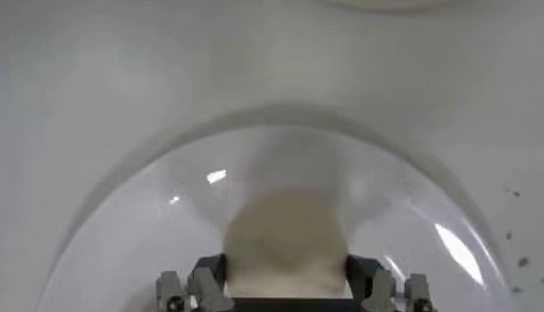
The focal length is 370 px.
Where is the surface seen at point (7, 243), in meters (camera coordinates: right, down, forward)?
(-0.186, 0.061, 0.256)

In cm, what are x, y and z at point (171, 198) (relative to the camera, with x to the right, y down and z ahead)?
(-6.7, 2.9, 24.9)

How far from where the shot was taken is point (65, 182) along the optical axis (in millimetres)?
265

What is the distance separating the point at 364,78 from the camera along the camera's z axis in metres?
0.287

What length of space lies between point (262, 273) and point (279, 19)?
189 mm

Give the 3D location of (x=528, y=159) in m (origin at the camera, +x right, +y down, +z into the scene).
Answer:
(0.195, 0.003, 0.283)

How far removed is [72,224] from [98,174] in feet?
0.130

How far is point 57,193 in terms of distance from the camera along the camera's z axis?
26.3cm

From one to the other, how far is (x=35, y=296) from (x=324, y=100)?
248mm

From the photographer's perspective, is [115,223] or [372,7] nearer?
[115,223]

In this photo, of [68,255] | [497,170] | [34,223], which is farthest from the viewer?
[497,170]

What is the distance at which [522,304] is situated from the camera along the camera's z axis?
265mm

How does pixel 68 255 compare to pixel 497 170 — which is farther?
pixel 497 170

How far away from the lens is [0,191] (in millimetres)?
262

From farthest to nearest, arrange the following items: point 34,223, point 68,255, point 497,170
1. point 497,170
2. point 34,223
3. point 68,255

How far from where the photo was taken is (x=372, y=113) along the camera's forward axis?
0.283 metres

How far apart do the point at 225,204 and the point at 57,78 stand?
15.8 cm

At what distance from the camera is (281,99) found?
282mm

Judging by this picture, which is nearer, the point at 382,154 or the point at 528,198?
the point at 382,154

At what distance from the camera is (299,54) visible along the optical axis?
0.946 ft

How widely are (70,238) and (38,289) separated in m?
0.041

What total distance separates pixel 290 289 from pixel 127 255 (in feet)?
0.362

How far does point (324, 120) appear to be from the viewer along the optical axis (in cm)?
28.1
